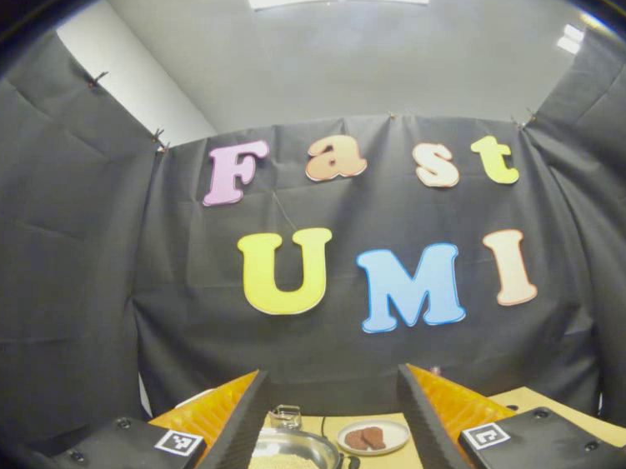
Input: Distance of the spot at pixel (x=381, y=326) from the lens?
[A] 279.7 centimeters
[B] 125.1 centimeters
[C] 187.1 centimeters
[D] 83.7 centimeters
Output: [D]
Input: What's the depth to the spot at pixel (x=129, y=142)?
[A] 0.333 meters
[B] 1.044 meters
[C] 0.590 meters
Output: [B]
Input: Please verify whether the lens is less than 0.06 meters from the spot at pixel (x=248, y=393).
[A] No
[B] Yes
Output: [A]
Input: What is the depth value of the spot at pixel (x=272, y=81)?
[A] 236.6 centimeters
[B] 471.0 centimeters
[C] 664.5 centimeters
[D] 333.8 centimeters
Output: [A]
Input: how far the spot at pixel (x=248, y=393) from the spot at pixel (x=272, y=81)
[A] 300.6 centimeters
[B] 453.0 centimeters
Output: [A]
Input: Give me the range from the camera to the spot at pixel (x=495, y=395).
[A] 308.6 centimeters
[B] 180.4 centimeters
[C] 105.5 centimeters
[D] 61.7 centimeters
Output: [D]
